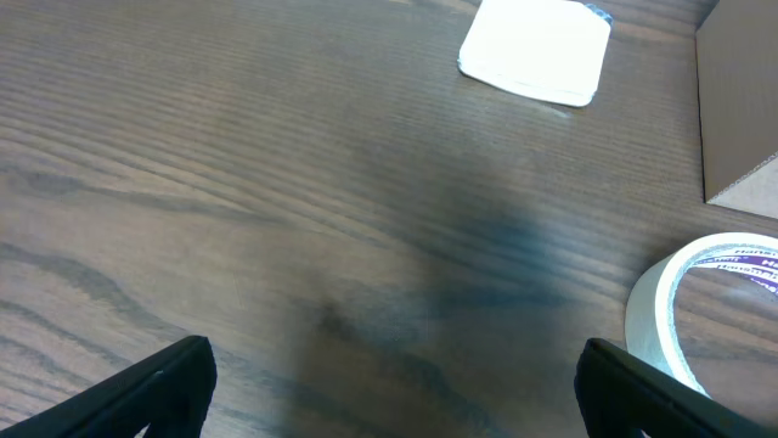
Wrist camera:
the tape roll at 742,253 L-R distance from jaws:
153 millimeters right.
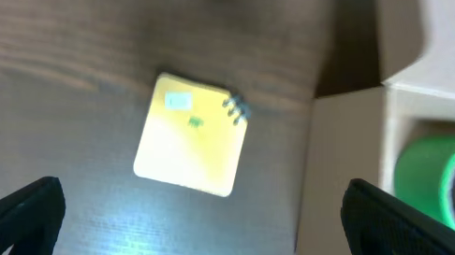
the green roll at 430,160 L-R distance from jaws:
178 millimeters right.
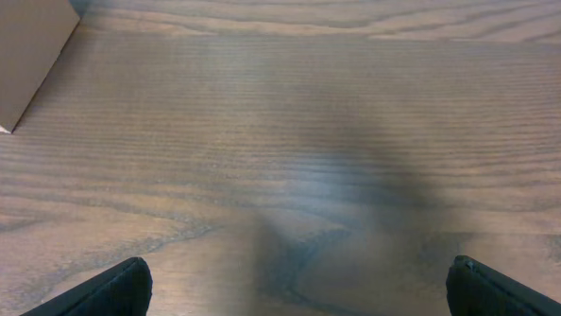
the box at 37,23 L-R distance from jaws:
212 millimeters left.
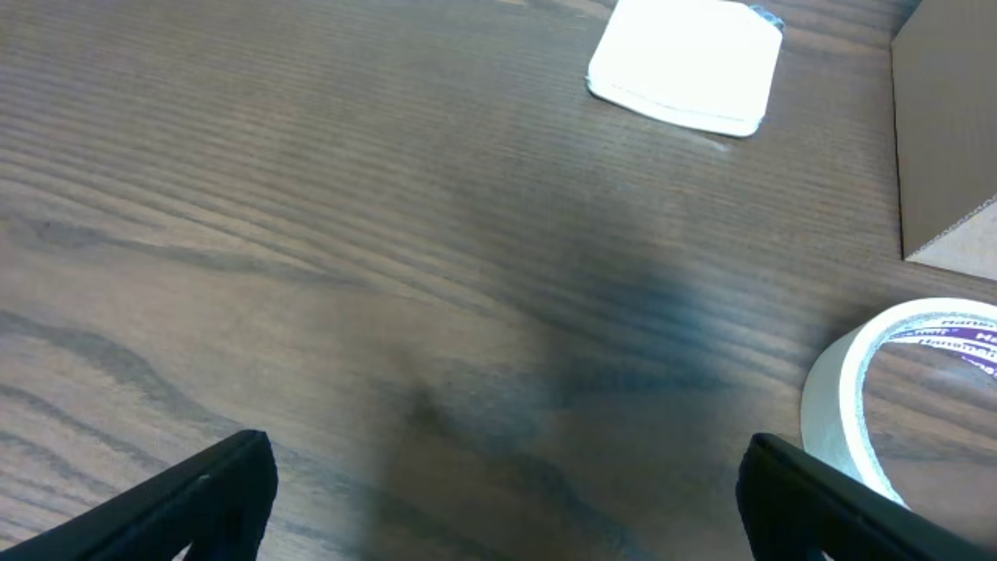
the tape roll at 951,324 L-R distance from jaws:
153 millimeters right.
